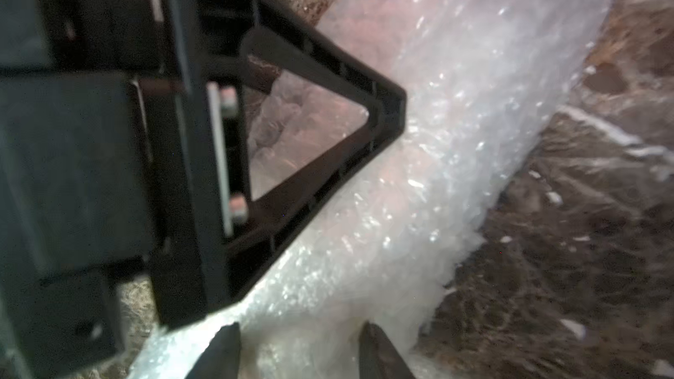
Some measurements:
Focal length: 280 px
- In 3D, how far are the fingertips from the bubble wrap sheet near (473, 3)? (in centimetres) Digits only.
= 12.1
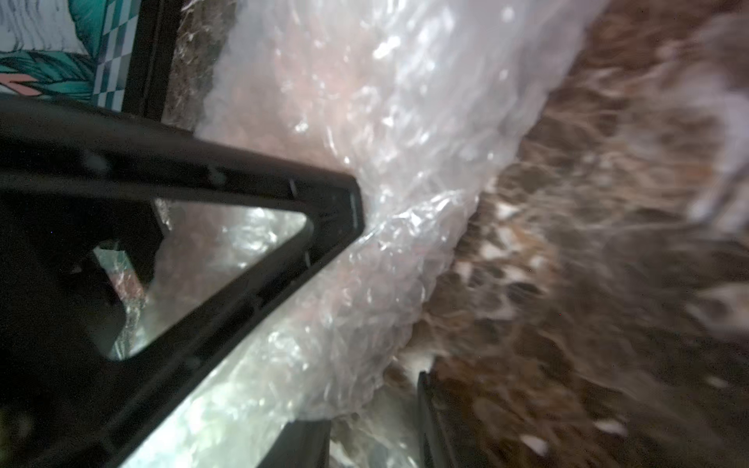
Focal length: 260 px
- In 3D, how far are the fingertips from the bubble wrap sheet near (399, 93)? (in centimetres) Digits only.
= 9.0
